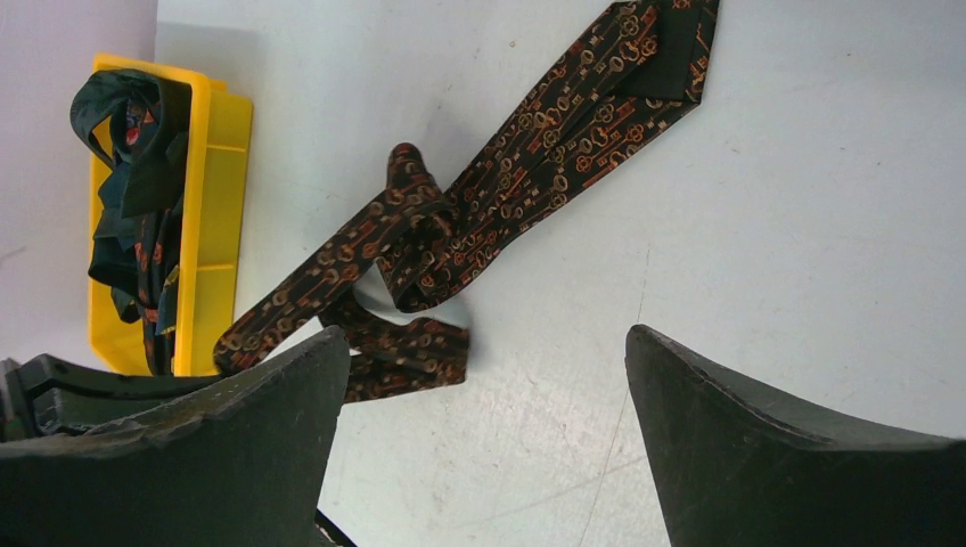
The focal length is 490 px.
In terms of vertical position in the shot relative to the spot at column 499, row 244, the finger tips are further down.
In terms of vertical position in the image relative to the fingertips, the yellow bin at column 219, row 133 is further up.
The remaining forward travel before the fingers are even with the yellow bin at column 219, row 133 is 31.9 cm.
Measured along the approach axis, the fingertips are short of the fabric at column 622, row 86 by 18.1 cm.
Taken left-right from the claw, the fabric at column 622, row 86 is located 7.9 cm right.
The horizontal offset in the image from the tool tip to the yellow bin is 25.6 cm left.
